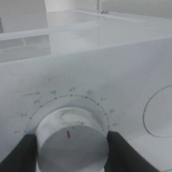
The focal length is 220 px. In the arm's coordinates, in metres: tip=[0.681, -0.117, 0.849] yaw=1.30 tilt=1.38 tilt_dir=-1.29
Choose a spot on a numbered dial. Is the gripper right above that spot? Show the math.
Numbered dial: at (73, 156)
Spot straight below the gripper: (68, 151)
Offset right in the image ~ 0.007 m
Offset up in the image ~ 0.011 m (as if seen from straight overhead; perspective puts the point's pixel below the landing spot)
Image right, in the arm's axes = (cos(yaw), sin(yaw)) = (cos(1.30), sin(1.30)) = (0.267, 0.964)
Image up, in the arm's axes = (-sin(yaw), cos(yaw)) = (-0.964, 0.267)
Move = offset right * image right + offset up * image up = 0.007 * (0.267, 0.964) + 0.011 * (-0.964, 0.267) = (-0.009, 0.010) m
New position = tip + move = (0.681, -0.117) + (-0.009, 0.010) = (0.672, -0.107) m
Distance to move = sqrt((-0.009)**2 + 0.010**2) = 0.013 m
Lined up (within 0.02 m)? 0.013 < 0.02, so yes
